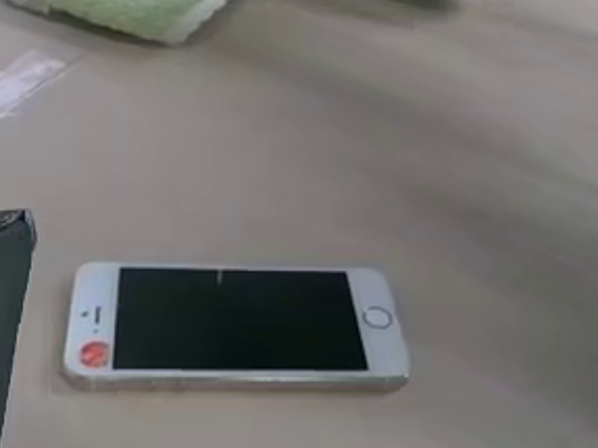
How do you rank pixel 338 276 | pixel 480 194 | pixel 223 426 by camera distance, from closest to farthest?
pixel 223 426 → pixel 338 276 → pixel 480 194

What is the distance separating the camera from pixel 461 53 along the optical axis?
47.7 centimetres

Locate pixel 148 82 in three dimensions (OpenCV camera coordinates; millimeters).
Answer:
(-76, -72, 412)

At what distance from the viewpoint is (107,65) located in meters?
0.419

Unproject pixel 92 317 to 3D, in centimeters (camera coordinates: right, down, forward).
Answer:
(-7.1, 3.2, 27.9)

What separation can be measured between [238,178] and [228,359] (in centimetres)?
10.5

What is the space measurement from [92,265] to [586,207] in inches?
8.56

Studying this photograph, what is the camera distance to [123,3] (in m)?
0.429

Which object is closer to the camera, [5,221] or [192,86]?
[5,221]

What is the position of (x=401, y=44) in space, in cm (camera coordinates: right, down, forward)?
(5.8, -10.3, 47.5)

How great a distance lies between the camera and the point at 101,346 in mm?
271

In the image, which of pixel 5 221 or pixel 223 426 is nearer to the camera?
pixel 5 221

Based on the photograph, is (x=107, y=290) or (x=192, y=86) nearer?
(x=107, y=290)

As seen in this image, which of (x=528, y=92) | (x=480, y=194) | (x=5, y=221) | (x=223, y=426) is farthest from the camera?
(x=528, y=92)

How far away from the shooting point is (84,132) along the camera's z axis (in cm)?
37.0

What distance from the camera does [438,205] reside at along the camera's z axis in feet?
1.186

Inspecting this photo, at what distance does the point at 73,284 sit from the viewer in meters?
0.294

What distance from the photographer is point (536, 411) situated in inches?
10.93

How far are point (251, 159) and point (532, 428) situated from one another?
0.550 ft

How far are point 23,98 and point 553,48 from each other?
0.305m

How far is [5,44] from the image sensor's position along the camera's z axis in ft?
1.390

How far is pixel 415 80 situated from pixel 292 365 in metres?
0.221

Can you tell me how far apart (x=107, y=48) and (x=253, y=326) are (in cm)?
21.2
